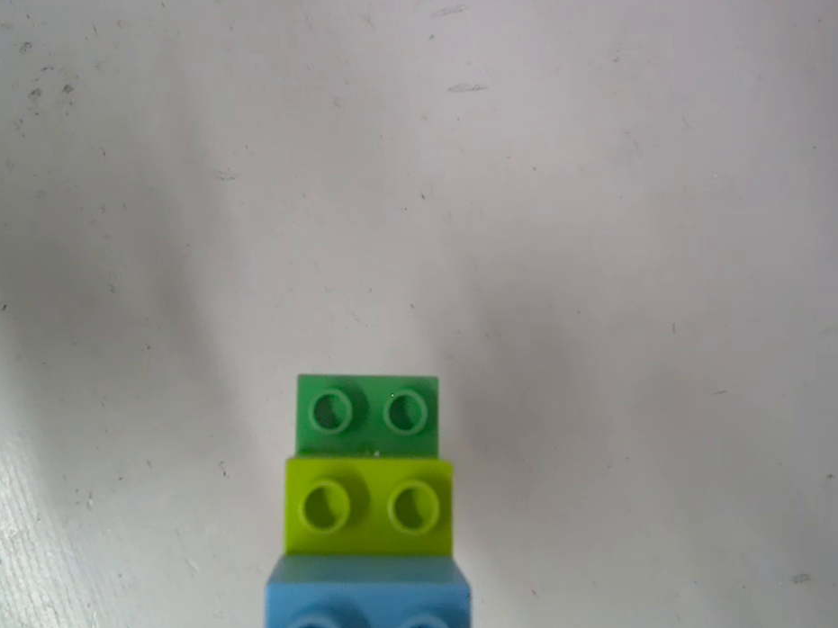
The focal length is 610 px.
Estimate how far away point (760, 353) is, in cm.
26.7
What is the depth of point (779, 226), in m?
0.272
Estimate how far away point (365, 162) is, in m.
0.270
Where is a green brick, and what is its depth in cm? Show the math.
Pixel: (360, 417)
Opposite edges: (297, 414), (437, 417)
Size in pixels = √((437 − 297)² + (417 − 414)²) = 140 px
Actual size ≈ 2.6 cm
Distance = focal length × actual size / size in pixels = 610 × 2.6 / 140 = 11.3 cm
